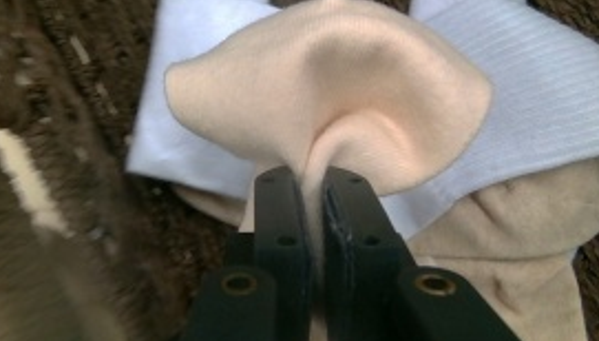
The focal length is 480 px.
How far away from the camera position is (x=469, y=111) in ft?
0.341

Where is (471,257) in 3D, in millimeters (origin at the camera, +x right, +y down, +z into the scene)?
(62, 31, 177)

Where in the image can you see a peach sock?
(350, 78)

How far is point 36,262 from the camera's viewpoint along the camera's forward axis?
0.369 ft

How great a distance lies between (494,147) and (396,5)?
0.255 feet

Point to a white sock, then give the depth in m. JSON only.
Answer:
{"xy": [560, 87], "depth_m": 0.167}

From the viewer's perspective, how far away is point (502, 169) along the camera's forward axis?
0.166 metres

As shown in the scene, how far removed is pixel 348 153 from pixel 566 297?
0.365ft

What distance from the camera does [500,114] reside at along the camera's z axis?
6.68 inches

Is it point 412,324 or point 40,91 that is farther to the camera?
point 40,91

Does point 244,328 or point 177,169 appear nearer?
point 244,328

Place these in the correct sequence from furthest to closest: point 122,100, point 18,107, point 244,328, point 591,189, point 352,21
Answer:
1. point 122,100
2. point 591,189
3. point 18,107
4. point 352,21
5. point 244,328

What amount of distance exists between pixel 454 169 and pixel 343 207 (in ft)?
0.298

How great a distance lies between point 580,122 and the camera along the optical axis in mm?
164

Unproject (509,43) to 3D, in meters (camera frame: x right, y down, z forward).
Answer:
(0.073, -0.044, 0.173)

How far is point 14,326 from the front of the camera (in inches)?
3.81

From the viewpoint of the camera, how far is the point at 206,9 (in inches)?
7.58

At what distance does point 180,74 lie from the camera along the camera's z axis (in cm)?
11.2

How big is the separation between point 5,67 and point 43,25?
7.4cm
